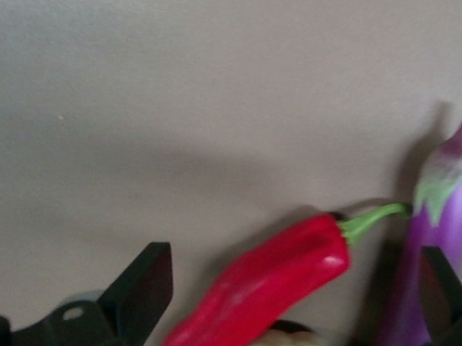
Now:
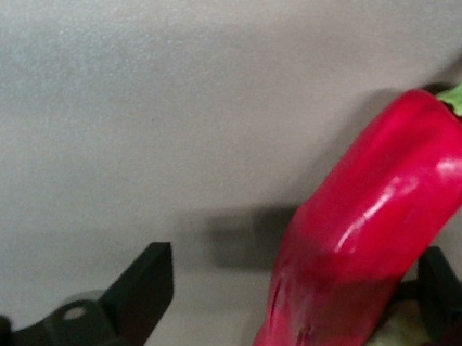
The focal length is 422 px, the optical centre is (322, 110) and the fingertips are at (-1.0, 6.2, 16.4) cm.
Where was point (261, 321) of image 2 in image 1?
[189, 312]
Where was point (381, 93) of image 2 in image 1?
[306, 207]
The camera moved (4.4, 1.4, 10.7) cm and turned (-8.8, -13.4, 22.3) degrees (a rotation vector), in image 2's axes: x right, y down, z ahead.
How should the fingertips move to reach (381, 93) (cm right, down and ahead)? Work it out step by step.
Same point in image 1: (306, 207)
Lens distortion: small
With the camera's turn undone = (306, 207) rotated by (8.8, 13.4, -22.3) degrees = (429, 123)
Shift in x = 429 - 381 = 48 px
Pixels from centre = 429 - 322 = 107 px
Depth = (focal length * move right - pixels from centre * move ahead) / shift = (422 * 4.4 - 107 * 10.7) / 48 = (1856.8 - 1144.9) / 48 = 711.9 / 48 = 14.8 cm
Right of the camera = (x - centre x) * depth / focal length = (381 - 322) * 14.8 / 422 = 2.1 cm
Down from the camera = (y - centre y) * depth / focal length = (93 - 110) * 14.8 / 422 = -0.6 cm
From the fingertips = (right, down, depth) - fingertips = (2.1, -0.6, 14.8) - (-1.0, 6.2, 16.4) = (3.1, -6.8, -1.6) cm
Between the fingers? no
